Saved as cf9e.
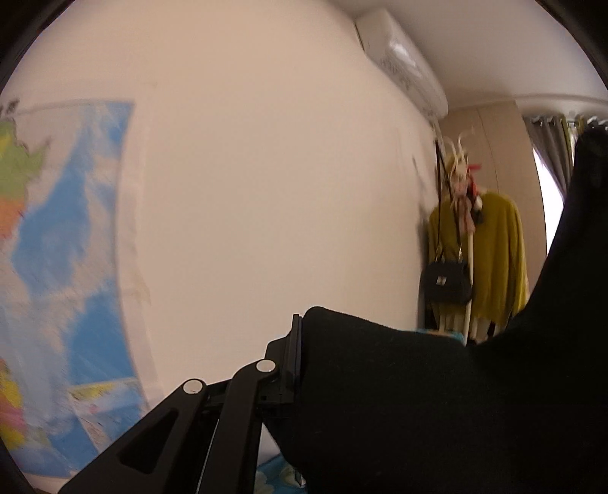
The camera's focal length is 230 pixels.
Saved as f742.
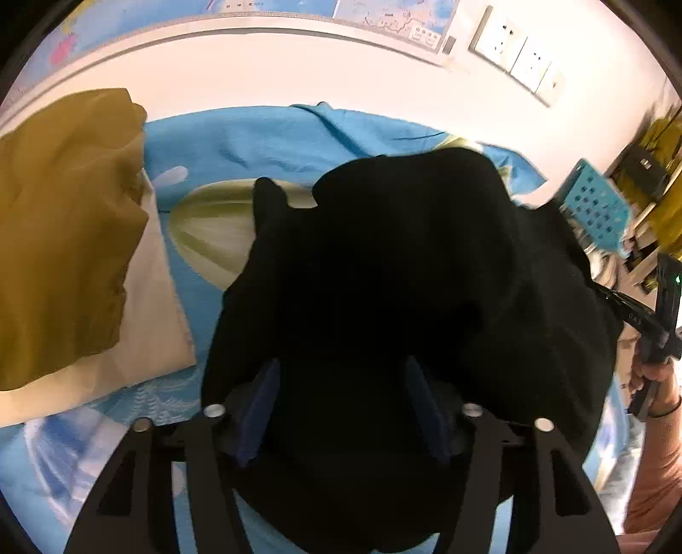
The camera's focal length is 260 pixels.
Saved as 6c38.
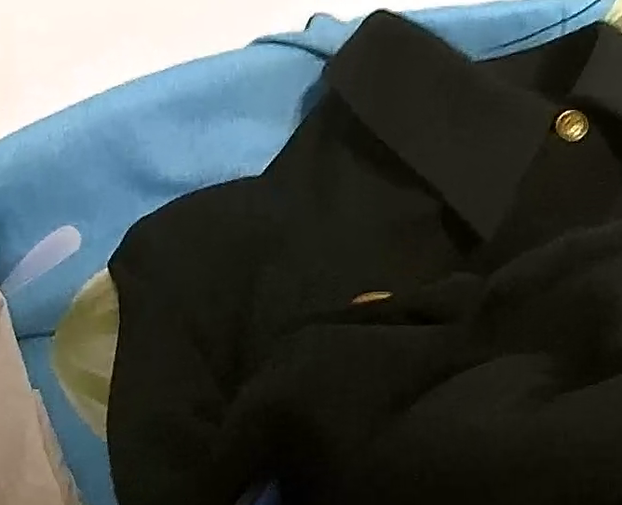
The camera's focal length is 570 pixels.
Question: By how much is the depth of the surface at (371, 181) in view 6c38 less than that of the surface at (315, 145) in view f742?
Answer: 0.045 meters

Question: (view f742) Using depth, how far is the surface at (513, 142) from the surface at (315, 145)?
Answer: 0.410 meters

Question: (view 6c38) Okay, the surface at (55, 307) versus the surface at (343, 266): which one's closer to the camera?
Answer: The surface at (343, 266)

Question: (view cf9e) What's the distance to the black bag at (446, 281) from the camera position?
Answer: 0.749 meters

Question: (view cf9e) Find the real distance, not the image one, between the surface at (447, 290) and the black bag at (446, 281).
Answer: 0.032 meters

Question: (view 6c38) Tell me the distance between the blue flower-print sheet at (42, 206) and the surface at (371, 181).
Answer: 0.175 meters

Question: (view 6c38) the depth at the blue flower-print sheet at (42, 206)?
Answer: 0.274 meters

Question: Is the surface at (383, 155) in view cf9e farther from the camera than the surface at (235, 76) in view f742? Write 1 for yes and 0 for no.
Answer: 1

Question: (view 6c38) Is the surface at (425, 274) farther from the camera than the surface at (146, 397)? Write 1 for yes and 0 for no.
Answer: 1

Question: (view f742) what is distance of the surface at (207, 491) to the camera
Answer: 0.037 meters

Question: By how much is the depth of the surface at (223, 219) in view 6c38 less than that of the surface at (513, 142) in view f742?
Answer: 0.147 meters

